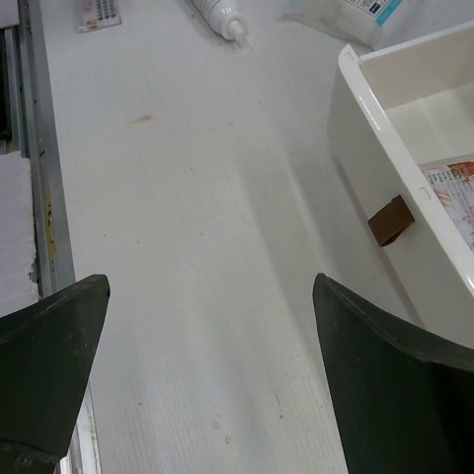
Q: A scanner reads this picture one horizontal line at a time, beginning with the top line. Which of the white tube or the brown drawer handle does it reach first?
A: the white tube
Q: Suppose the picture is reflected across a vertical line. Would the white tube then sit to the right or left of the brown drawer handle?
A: right
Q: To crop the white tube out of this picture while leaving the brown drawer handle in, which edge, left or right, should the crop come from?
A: left
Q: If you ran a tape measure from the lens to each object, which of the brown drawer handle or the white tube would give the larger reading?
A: the white tube
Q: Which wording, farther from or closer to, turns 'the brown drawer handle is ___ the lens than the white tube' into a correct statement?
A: closer to
